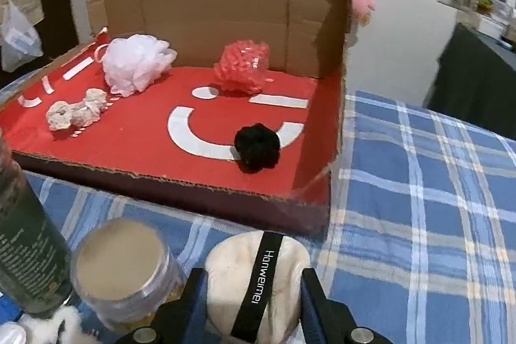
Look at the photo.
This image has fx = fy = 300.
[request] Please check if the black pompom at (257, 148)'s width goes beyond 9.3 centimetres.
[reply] No.
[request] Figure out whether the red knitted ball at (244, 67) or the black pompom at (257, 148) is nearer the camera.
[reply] The black pompom.
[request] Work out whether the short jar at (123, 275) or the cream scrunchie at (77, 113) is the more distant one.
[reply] The cream scrunchie.
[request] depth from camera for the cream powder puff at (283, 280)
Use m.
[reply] Roughly 0.114 metres.
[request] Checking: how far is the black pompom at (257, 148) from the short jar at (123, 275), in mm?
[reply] Roughly 155 millimetres.
